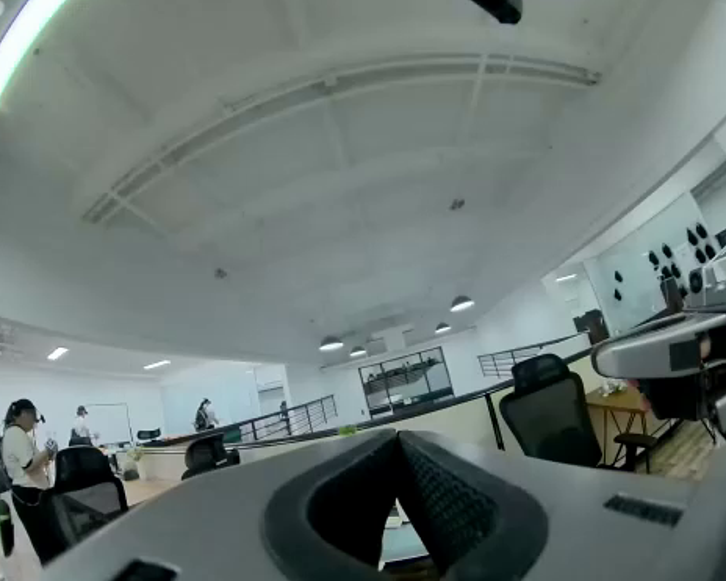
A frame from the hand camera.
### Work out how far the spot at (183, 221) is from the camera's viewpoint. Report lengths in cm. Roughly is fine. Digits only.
275

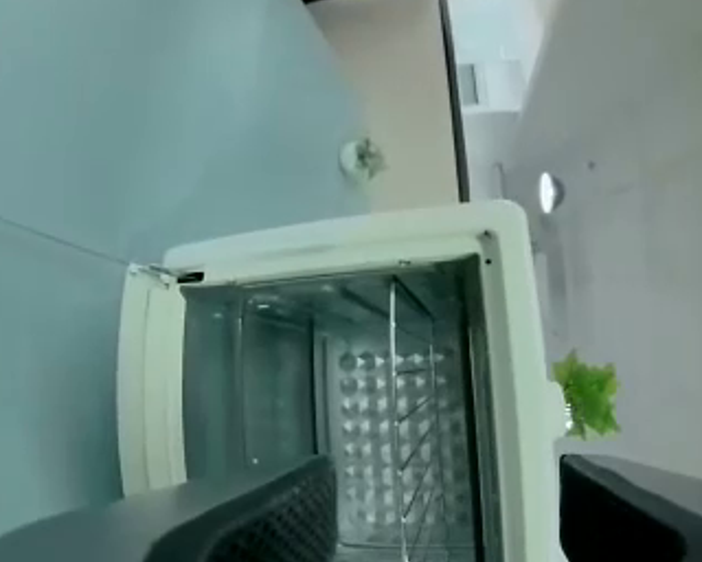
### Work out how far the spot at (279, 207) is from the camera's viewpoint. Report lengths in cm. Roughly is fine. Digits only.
44

